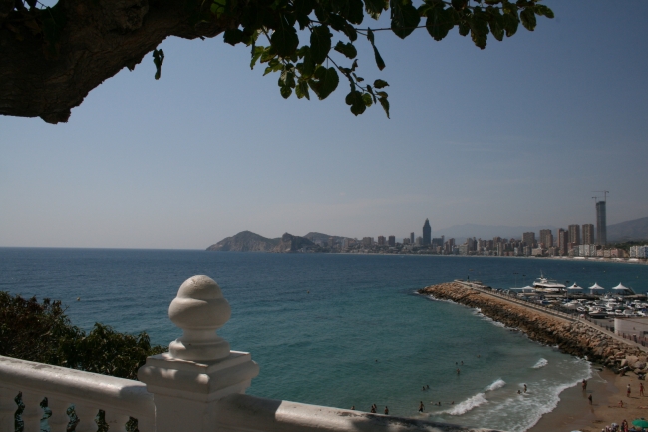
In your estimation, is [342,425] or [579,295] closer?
[342,425]

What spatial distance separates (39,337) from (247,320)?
34.4m

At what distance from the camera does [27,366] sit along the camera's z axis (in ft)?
9.14

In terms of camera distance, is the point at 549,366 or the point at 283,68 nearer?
the point at 283,68

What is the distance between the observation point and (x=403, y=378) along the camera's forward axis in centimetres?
2658

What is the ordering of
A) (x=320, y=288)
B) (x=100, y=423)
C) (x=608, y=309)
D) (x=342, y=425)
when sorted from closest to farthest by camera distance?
(x=342, y=425) < (x=100, y=423) < (x=608, y=309) < (x=320, y=288)

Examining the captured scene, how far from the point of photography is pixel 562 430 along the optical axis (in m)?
18.4

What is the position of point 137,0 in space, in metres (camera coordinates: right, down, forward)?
(-0.81, -0.94, 1.96)

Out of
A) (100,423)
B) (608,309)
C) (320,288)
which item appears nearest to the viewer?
(100,423)

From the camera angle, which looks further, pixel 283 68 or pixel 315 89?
pixel 283 68

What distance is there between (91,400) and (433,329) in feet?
137

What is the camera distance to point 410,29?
1.97 metres

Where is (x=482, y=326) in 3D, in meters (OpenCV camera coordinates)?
(15.05, 10.54, 42.94)

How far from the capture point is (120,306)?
49625 mm

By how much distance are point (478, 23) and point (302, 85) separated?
3.79 feet

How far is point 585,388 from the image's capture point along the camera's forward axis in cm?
2342

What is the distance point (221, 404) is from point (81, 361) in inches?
368

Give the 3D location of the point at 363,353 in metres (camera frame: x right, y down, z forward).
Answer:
(2.82, 9.86, 32.31)

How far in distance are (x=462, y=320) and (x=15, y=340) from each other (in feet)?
142

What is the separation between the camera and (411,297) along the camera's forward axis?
65.9m

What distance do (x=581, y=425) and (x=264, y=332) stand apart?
81.9ft

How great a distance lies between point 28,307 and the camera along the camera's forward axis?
1045 centimetres

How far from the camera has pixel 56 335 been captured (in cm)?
1022
